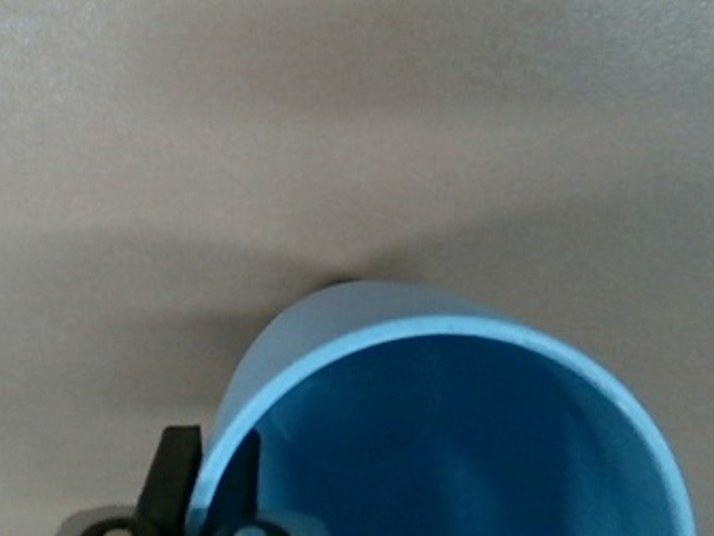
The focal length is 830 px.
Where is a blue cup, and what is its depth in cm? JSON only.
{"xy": [423, 417], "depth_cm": 21.7}
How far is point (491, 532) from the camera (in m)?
0.184
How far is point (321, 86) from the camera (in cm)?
20.7
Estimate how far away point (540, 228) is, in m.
0.215
